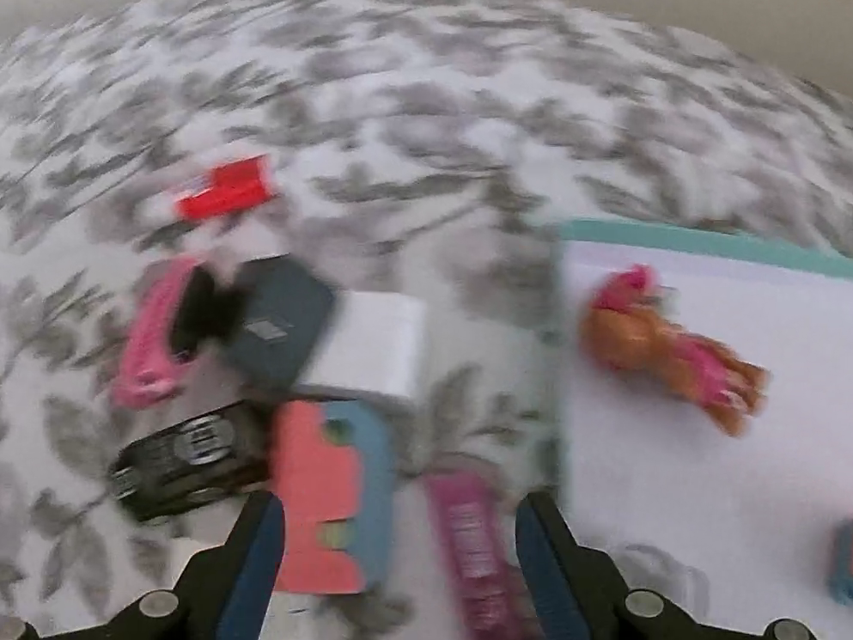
If a crop mistakenly cut the red tube out of the photo, which half was removed, right or left? left
If you kept only the pixel columns with index below width / 2, would the red tube still be visible? yes
Seen from the camera, does reaching the dark grey square block at (283, 325) from its right put the hand between the magenta bar and the dark grey square block at (283, 325)? yes
Suppose the robot picks up the dark grey square block at (283, 325), then the magenta bar. Which way does its hand move between the picks, left or right? right
